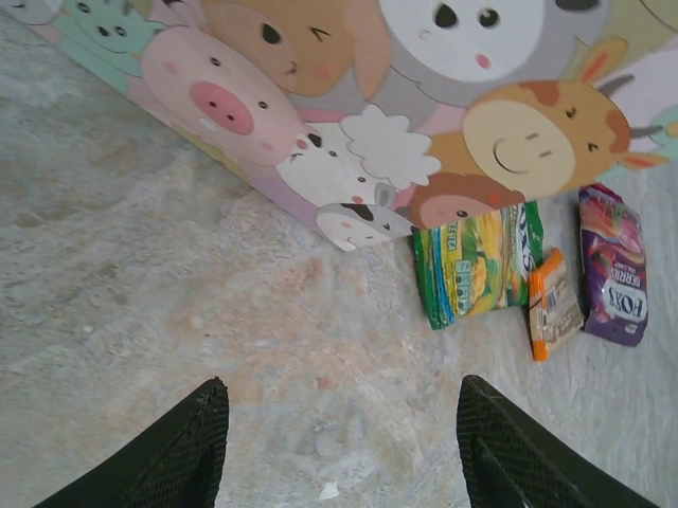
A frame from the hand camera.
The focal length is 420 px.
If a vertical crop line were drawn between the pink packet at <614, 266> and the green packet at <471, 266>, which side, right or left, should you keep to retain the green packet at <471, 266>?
left
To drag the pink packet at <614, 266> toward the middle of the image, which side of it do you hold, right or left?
left
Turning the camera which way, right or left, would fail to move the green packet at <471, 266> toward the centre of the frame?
left
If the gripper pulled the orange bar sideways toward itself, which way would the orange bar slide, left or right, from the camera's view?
left
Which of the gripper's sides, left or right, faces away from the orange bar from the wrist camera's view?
left
